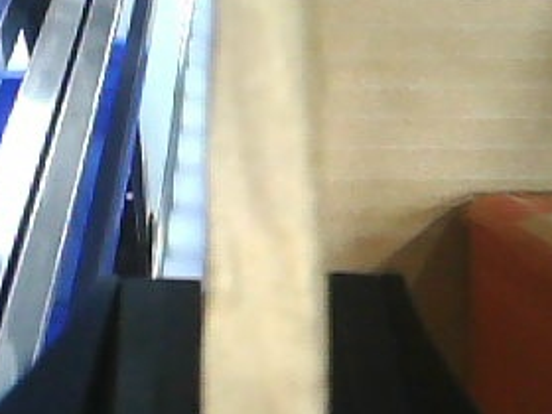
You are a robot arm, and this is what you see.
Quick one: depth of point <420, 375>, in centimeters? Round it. 10 cm
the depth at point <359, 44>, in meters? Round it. 0.27 m
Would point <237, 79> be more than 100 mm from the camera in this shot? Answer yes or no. no
